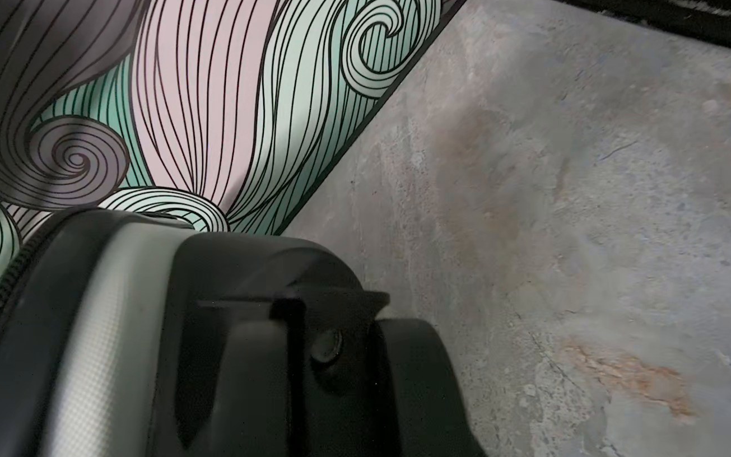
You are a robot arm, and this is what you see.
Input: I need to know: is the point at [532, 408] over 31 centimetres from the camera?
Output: No.
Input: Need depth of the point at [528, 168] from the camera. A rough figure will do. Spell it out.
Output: Twenty-seven centimetres.
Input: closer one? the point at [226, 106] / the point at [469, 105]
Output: The point at [469, 105].
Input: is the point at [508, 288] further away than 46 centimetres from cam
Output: No.
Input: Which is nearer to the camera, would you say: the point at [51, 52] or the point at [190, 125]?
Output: The point at [51, 52].
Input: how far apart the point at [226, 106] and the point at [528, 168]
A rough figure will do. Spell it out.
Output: Twenty-nine centimetres.
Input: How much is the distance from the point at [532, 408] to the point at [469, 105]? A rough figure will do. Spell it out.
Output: Twenty-one centimetres.
